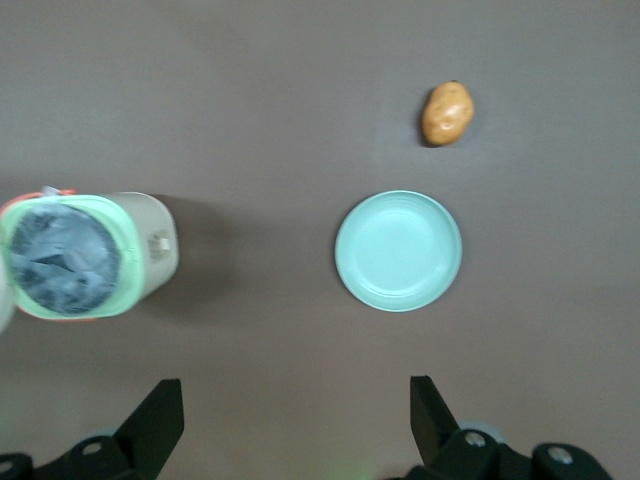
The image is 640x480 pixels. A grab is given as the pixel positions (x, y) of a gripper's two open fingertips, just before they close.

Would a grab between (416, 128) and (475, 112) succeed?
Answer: Yes

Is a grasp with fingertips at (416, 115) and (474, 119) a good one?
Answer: Yes

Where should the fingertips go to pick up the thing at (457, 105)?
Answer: [[419, 104], [471, 127]]

